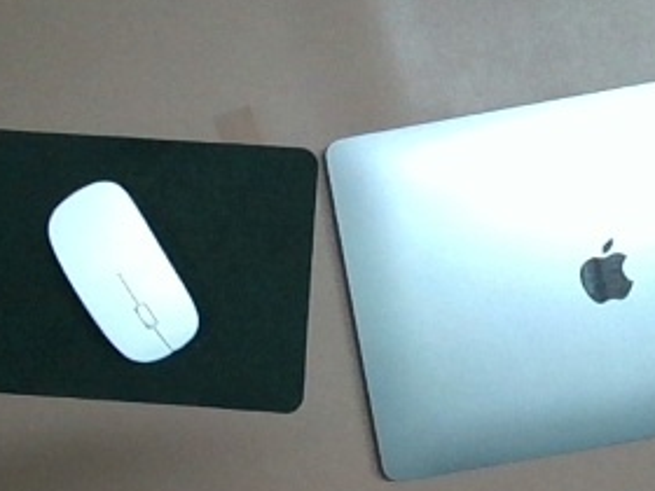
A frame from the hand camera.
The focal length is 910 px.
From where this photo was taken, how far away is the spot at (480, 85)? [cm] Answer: 55.3 cm.
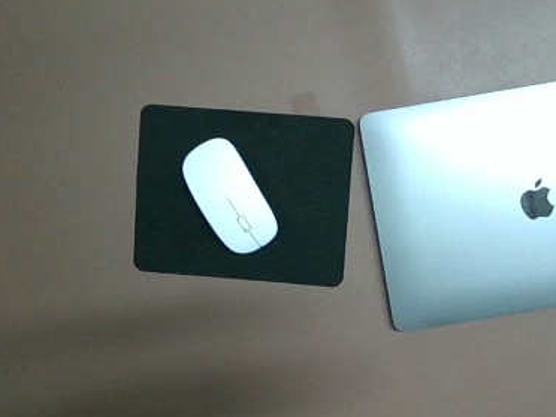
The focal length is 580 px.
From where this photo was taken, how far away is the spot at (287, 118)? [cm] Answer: 55.9 cm.
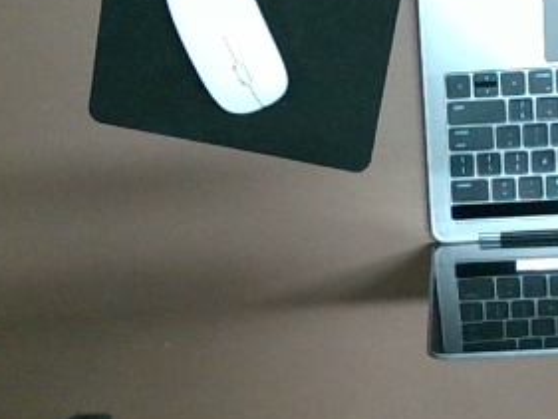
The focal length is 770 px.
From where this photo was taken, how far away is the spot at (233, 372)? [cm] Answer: 59.8 cm.
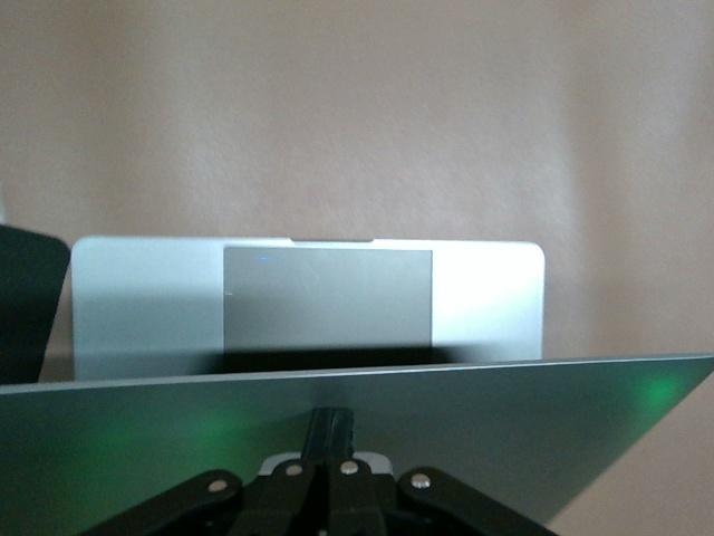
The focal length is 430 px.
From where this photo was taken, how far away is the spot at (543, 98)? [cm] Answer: 31.2 cm.
